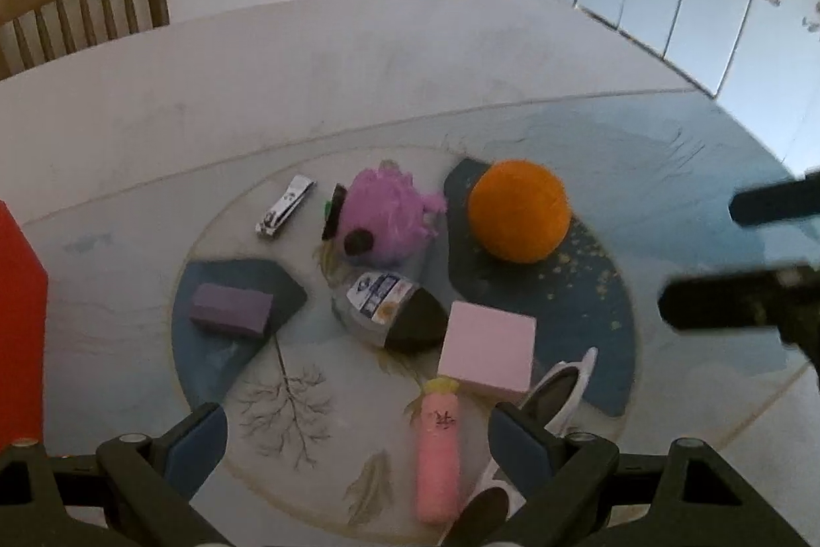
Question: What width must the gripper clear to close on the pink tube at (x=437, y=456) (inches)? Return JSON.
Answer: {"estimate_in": 0.7}

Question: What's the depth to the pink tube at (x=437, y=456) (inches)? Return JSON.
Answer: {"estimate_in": 7.4}

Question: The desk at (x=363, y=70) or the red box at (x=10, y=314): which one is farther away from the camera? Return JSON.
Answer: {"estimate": "desk"}

